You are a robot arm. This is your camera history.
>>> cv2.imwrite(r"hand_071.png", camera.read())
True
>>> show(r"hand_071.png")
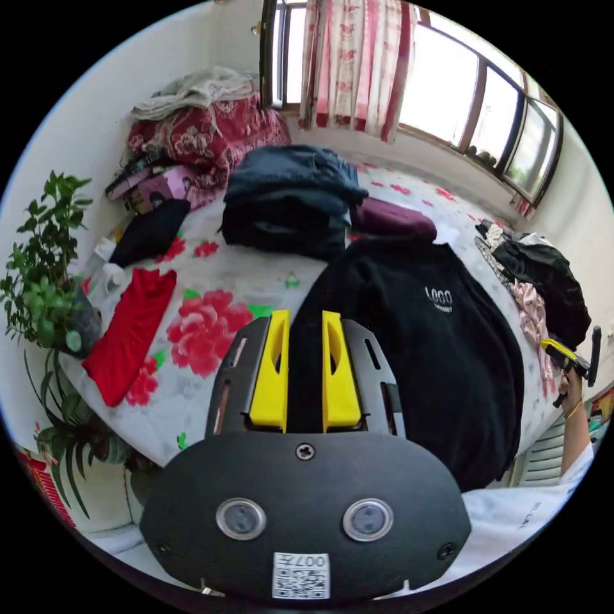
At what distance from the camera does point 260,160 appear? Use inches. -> Along the camera's viewing axis, point 260,160 is 16.9 inches out.
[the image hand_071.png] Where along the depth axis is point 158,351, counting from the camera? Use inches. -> The camera sees point 158,351 at a depth of 13.5 inches.
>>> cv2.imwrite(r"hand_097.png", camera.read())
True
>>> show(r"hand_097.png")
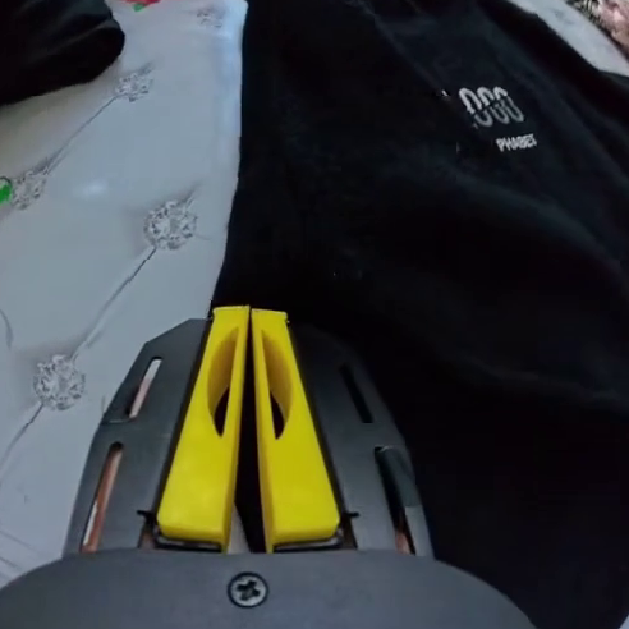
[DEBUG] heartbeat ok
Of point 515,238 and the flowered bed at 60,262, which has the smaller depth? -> Comparing point 515,238 and the flowered bed at 60,262, the smaller distance from the camera belongs to the flowered bed at 60,262.
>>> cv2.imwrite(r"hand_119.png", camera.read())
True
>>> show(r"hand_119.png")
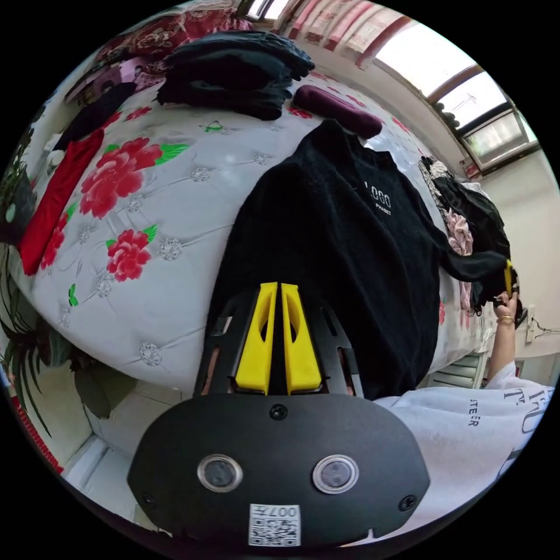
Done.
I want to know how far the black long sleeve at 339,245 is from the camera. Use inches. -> The camera is separated from the black long sleeve at 339,245 by 10.1 inches.
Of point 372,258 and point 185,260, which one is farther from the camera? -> Ranking point 185,260 and point 372,258 by depth, the farther comes out as point 372,258.
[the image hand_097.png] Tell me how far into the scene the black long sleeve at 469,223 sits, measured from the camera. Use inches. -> The distance between the lens and the black long sleeve at 469,223 is 9.0 inches.
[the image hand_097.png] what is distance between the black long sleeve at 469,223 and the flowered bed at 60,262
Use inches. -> The distance of the black long sleeve at 469,223 from the flowered bed at 60,262 is about 11.0 inches.
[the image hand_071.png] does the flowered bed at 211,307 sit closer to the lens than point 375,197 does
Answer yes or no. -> Yes.
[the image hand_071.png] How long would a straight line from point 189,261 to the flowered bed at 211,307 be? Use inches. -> Going straight from point 189,261 to the flowered bed at 211,307 covers 8.9 inches.
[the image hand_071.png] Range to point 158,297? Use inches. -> Looking through the camera, point 158,297 is about 15.4 inches away.
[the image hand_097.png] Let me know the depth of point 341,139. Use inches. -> The distance from the camera to point 341,139 is 9.0 inches.
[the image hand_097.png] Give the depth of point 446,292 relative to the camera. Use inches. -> Point 446,292 lies at roughly 8.8 inches from the camera.
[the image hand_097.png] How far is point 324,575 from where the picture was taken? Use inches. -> The z-distance from the camera to point 324,575 is 2.0 inches.
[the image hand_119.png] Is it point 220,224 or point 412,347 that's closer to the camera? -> Of point 220,224 and point 412,347, the one in front from the camera's view is point 220,224.
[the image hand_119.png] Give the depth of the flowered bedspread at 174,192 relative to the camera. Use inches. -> The scene depth at the flowered bedspread at 174,192 is 8.6 inches.
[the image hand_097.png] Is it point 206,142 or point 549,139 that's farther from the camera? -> Between point 206,142 and point 549,139, the object deeper in the scene is point 549,139.
